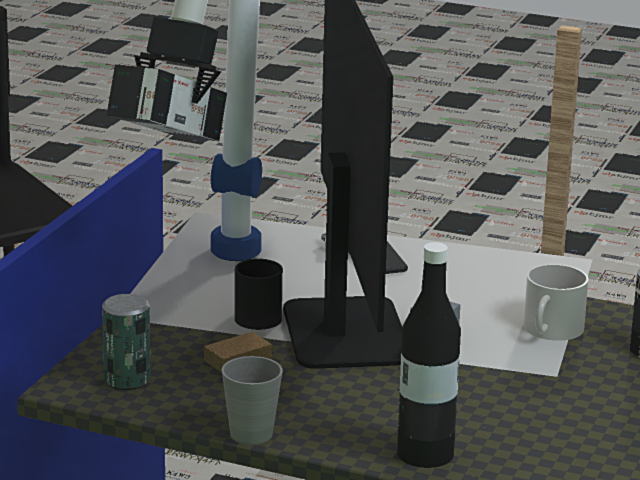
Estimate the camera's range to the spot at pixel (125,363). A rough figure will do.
9 ft.

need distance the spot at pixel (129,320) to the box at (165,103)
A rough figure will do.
1 ft.

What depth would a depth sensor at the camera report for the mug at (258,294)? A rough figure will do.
10 ft.

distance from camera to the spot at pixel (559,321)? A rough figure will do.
10 ft.

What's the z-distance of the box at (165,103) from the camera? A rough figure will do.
9 ft.

